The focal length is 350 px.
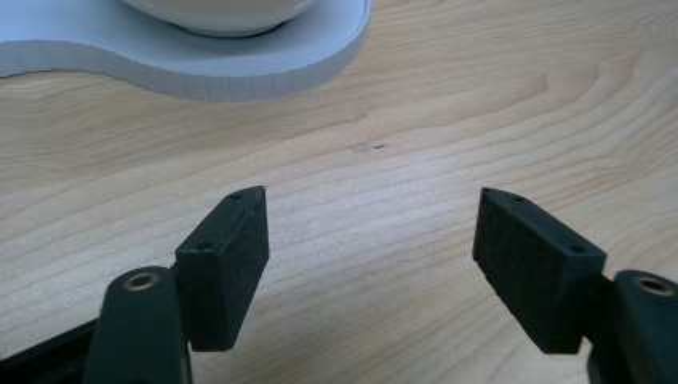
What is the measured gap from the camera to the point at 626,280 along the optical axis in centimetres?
6.2

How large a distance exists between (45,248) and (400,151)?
0.15m

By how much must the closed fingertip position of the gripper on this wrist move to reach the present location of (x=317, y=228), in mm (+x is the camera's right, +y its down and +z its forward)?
(-18, 7, 27)

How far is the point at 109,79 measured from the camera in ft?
0.53

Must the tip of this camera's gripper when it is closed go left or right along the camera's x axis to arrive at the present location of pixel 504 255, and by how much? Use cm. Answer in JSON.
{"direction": "right", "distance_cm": 3.1}

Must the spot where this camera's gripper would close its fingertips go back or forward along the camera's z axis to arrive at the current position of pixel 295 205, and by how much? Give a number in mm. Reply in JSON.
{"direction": "forward", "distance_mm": 30}

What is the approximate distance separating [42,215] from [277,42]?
0.409 ft

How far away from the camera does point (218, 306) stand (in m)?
0.07

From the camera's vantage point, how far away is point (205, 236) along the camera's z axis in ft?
0.24

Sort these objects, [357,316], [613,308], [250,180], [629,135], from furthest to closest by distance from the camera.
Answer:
[629,135] > [250,180] > [357,316] > [613,308]

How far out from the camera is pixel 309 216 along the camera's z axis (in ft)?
0.47

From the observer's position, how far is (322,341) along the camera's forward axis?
4.65 inches

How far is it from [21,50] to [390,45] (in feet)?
0.60

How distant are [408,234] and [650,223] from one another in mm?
129

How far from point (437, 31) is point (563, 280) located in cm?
20.7

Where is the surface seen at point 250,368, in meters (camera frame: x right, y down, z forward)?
(-0.028, 0.056, 0.110)

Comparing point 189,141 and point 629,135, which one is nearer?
point 189,141

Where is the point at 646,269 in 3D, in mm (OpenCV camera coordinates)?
(140, 35, 157)

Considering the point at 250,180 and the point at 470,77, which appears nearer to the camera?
the point at 250,180

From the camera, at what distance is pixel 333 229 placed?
0.463 ft

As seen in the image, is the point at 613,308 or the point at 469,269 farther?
the point at 469,269

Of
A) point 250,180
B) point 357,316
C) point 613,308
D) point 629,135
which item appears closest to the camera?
point 613,308

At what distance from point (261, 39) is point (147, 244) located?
112 millimetres

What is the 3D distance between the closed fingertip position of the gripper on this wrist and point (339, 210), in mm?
34

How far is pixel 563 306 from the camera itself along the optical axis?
0.07m

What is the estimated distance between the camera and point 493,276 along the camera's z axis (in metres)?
0.09

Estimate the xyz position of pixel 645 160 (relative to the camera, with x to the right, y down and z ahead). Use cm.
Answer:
(17.5, -1.8, 19.7)
